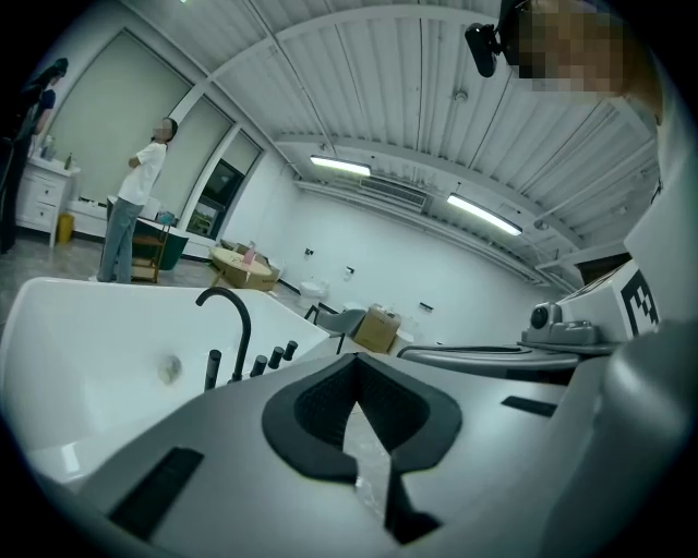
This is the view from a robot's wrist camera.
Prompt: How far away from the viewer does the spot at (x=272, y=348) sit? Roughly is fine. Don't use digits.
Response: One hundred nine centimetres.

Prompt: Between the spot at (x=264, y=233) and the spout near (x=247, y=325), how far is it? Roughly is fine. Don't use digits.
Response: Three hundred seventy-nine centimetres.

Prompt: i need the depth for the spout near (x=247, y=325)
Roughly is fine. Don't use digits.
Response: Forty centimetres.

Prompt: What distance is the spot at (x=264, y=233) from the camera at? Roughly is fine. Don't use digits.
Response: Three hundred fifty-five centimetres.

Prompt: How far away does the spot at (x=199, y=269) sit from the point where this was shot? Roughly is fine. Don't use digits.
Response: Two hundred fifteen centimetres.

